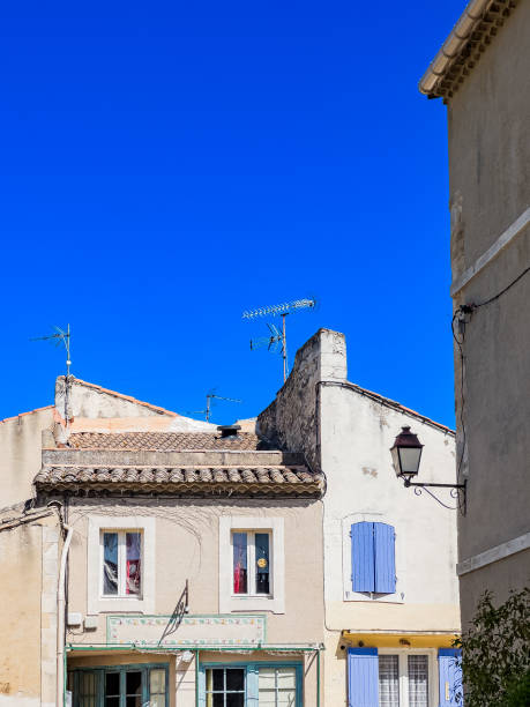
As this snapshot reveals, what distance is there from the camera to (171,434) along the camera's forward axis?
1275 inches

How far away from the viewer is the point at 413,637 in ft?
86.9

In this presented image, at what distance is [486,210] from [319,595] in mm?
13544

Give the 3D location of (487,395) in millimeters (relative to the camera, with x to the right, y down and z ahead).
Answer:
(2410, 456, 14359)

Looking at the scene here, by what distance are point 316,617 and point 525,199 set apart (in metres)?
14.7

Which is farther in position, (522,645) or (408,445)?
(408,445)

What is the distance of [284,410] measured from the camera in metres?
30.7

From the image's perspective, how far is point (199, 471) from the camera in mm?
27266

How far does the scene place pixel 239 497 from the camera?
1062 inches

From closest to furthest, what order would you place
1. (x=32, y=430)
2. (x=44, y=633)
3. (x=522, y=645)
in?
1. (x=522, y=645)
2. (x=44, y=633)
3. (x=32, y=430)

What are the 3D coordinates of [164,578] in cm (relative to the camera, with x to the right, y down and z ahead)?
(-200, 448, 2648)

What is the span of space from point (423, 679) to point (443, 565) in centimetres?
235

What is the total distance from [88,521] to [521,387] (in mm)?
14721

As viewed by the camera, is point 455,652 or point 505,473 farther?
point 455,652

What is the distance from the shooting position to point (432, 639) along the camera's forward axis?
26.6m

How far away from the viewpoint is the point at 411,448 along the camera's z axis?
15102 millimetres

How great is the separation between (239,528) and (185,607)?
190cm

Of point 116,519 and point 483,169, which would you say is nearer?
point 483,169

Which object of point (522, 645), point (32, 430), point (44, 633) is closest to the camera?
point (522, 645)

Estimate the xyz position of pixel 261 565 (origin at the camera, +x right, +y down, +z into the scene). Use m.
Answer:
(-0.07, 4.29, 26.88)

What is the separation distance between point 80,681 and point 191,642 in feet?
7.80

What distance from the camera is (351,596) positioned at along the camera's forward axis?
26.7 meters

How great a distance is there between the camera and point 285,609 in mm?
26547
